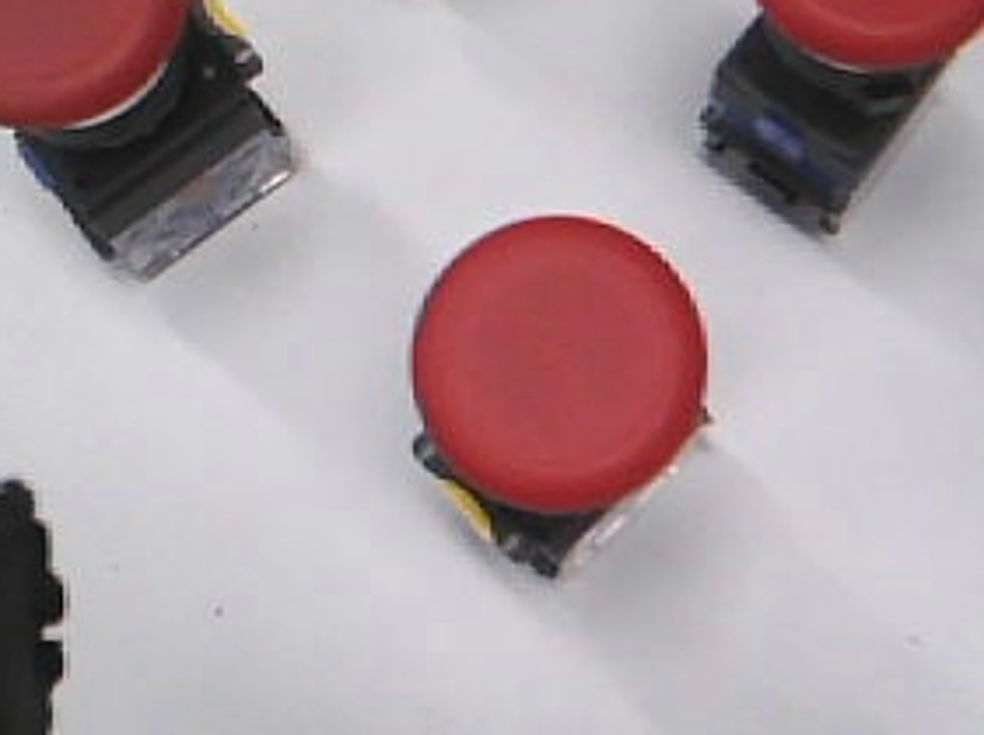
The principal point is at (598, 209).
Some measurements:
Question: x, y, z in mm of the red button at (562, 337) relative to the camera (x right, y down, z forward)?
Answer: (-5, 16, 220)

